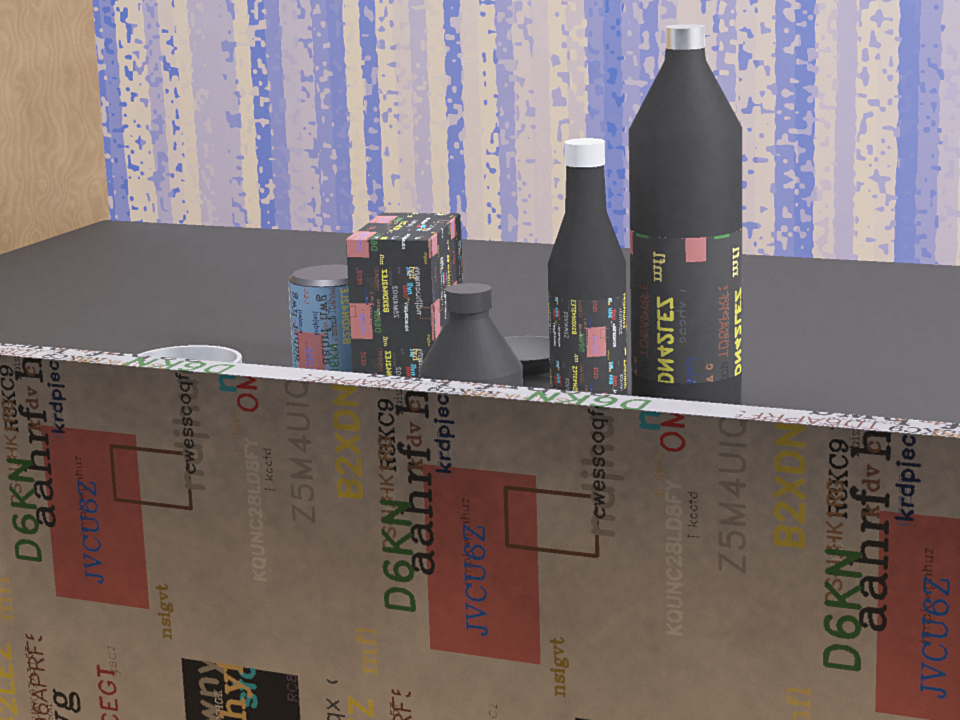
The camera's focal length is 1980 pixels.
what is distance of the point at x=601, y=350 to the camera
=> 5 ft.
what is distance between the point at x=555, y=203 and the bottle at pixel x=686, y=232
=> 8 ft.
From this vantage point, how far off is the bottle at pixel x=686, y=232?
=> 5 ft.
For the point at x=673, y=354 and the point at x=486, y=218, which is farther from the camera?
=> The point at x=486, y=218.
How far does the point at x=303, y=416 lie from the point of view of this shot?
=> 3 ft.
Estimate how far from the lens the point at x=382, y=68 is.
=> 14 ft.
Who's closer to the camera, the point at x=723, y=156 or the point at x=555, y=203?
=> The point at x=723, y=156.
